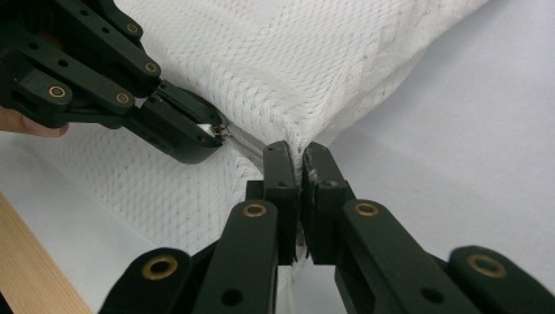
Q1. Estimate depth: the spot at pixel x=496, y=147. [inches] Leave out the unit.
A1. 5.9

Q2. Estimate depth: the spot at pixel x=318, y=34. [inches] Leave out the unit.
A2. 7.9

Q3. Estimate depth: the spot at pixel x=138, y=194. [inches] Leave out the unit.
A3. 7.3

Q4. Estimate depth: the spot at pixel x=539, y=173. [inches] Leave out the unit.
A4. 5.6

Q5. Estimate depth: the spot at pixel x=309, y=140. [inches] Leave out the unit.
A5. 4.5

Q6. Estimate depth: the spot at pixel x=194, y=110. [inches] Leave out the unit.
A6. 5.7

